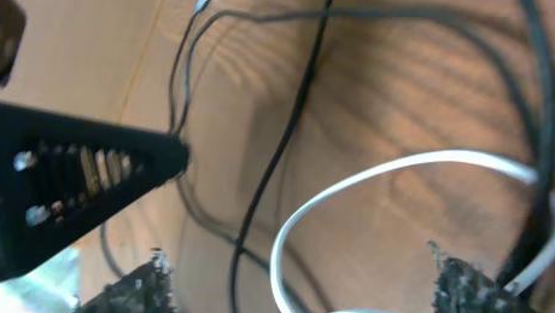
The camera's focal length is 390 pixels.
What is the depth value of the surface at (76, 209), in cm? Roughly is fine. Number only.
16
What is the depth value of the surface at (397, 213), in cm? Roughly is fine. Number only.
17
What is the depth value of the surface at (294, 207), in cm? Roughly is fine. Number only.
23
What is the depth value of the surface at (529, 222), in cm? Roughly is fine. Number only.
12
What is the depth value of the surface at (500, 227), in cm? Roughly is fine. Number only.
13
